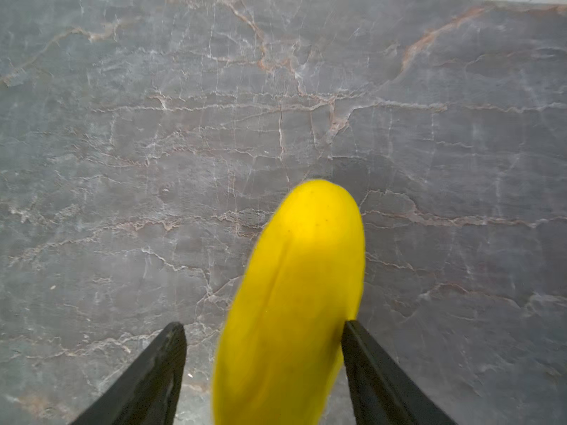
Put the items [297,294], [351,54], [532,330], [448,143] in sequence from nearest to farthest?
1. [297,294]
2. [532,330]
3. [448,143]
4. [351,54]

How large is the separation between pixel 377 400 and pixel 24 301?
9.04 inches

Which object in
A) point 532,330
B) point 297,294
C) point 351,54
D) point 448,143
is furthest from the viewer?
point 351,54

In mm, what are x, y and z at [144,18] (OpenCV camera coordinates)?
(-132, -172, 209)

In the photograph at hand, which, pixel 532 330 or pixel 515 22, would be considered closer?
pixel 532 330

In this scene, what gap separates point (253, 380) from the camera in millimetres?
91

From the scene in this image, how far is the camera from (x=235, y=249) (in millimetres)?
154

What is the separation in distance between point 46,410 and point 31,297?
0.070 metres

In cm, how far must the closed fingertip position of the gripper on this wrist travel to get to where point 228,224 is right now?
8.0

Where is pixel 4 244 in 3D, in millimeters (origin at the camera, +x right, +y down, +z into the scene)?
(-220, 24, 169)

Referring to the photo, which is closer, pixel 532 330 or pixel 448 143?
pixel 532 330

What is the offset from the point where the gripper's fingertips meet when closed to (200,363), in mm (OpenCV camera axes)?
(-41, 37, 45)

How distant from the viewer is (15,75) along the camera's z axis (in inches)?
8.24

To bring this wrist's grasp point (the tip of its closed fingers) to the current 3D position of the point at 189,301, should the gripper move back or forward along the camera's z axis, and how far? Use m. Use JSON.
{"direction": "forward", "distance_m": 0.053}

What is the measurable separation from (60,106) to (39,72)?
54mm

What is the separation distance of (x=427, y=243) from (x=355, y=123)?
3.31 inches

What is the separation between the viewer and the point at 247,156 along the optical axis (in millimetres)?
168

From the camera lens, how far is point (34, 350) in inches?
5.90

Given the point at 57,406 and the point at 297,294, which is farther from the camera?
the point at 57,406

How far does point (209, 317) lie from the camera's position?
0.146 meters

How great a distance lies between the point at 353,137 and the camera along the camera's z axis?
16.5 centimetres

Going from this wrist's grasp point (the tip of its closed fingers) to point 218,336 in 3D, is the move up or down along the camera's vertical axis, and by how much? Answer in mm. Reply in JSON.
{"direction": "down", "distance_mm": 23}

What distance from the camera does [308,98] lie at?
0.175 metres

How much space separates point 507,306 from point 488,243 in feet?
0.100

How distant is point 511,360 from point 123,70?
1.065ft

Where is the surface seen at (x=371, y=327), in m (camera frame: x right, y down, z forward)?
(0.048, 0.059, 0.139)

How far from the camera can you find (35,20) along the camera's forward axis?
224mm
